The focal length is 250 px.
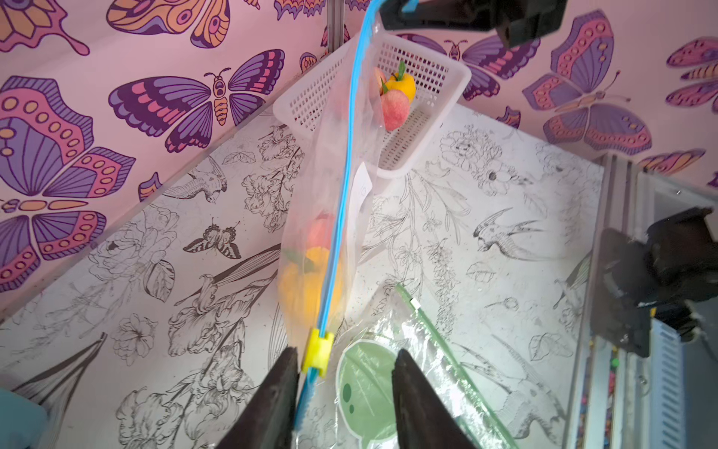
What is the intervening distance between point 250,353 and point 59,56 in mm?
428

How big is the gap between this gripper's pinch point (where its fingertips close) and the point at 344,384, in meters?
0.255

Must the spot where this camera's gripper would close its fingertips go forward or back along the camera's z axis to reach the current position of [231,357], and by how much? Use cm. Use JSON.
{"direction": "forward", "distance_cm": 24.9}

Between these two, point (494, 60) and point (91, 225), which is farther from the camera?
point (494, 60)

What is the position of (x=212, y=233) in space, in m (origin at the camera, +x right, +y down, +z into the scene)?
(-0.231, 0.022, 0.432)

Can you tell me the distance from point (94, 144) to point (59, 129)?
0.136 feet

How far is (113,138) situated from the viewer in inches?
15.57

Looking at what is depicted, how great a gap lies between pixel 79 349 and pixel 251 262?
0.241 m

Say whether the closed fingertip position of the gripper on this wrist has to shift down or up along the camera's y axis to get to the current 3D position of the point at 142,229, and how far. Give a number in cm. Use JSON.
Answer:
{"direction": "up", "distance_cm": 3.5}

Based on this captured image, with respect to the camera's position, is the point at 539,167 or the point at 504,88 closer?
the point at 539,167

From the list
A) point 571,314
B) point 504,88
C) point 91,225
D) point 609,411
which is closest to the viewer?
point 609,411

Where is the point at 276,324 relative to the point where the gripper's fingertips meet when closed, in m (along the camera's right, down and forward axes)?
(-0.103, 0.092, 0.272)

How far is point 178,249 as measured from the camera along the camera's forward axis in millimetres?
415

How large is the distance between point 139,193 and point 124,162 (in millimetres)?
62

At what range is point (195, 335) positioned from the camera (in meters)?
0.355

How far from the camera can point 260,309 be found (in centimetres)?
37.6

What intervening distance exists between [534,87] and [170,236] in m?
0.790

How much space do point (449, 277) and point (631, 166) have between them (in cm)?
51.1

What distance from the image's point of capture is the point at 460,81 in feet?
1.695

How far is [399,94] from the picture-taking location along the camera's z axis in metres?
0.508

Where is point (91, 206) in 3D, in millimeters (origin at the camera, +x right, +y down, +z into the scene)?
(-418, -20, 411)

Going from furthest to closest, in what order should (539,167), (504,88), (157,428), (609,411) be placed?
(504,88) > (539,167) > (609,411) > (157,428)

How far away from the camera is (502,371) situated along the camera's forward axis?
0.351m

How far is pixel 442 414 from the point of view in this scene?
64mm

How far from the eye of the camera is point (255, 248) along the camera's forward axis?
422 millimetres

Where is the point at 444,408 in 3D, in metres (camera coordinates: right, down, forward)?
(0.026, 0.047, 0.066)
